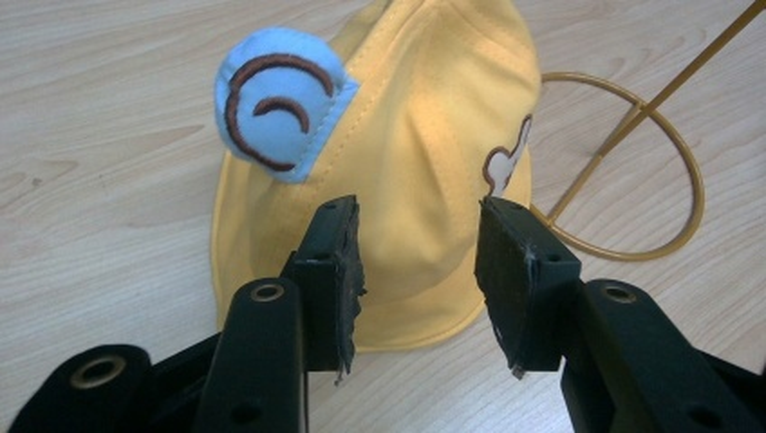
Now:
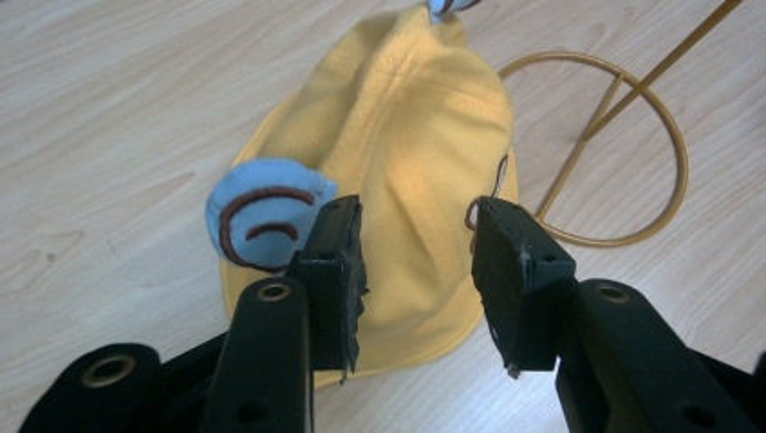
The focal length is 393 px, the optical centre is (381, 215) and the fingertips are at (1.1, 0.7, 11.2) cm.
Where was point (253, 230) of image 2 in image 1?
[264, 104]
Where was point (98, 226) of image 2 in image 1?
[93, 160]
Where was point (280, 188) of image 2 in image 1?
[301, 59]
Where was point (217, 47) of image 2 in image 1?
[250, 22]
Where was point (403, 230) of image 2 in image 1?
[418, 166]
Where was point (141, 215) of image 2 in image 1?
[141, 157]
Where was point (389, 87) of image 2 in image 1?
[424, 1]
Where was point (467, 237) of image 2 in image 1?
[482, 189]
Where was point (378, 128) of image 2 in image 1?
[407, 41]
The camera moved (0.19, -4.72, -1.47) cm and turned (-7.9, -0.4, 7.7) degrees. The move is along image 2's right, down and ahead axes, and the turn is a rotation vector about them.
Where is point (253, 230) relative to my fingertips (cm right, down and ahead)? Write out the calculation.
In image 1: (264, 104)
Lens distortion: small
Without the rotation = (264, 104) rotated by (7.9, 0.4, -7.7) degrees = (243, 61)
Shift in y = 61 − 230 = -169 px
Pixels from centre = 61 − 215 = -154 px
Depth = (focal length × move down − pixels from centre × move ahead) ÷ shift = (393 × (-4.72) − (-154) × (-1.47)) ÷ (-169) = (-1854.96 − 226.38) ÷ (-169) = -2081.34 ÷ (-169) = 12.3 cm
Right of the camera = (x − centre x) × depth ÷ focal length = (253 − 381) × 12.3 ÷ 393 = -4.0 cm
Down from the camera = (y − centre y) × depth ÷ focal length = (230 − 215) × 12.3 ÷ 393 = 0.5 cm
Offset = (right, down, depth) − fingertips = (-4.0, 0.5, 12.3) − (1.1, 0.7, 11.2) = (-5.1, -0.2, 1.1) cm
Between the fingers? no
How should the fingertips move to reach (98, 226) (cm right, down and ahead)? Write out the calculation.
In image 1: (93, 160)
Lens distortion: small
Without the rotation = (93, 160) rotated by (7.9, 0.4, -7.7) degrees = (82, 144)
Shift in y = 144 − 226 = -82 px
Pixels from centre = 144 − 215 = -71 px
Depth = (focal length × move down − pixels from centre × move ahead) ÷ shift = (393 × (-4.72) − (-71) × (-1.47)) ÷ (-82) = (-1854.96 − 104.37) ÷ (-82) = -1959.33 ÷ (-82) = 23.9 cm
Right of the camera ≈ -17.4 cm
Down from the camera ≈ 0.6 cm
Offset = (right, down, depth) − fingertips = (-17.4, 0.6, 23.9) − (1.1, 0.7, 11.2) = (-18.5, -0.1, 12.7) cm
Between the fingers? no
